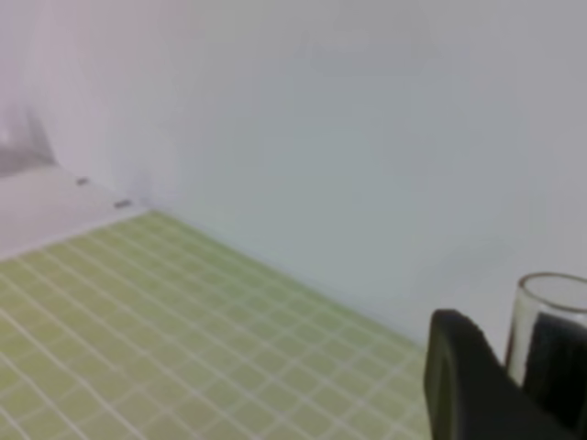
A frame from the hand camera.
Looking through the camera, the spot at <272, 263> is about 87.5 cm away.
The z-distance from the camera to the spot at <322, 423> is 59.2 cm.
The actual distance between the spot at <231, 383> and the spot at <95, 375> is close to 15.3 cm.
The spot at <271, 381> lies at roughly 64.3 cm from the camera.
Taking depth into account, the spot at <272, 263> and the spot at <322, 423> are 32.8 cm apart.
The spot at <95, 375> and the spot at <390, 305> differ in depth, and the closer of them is the spot at <95, 375>.
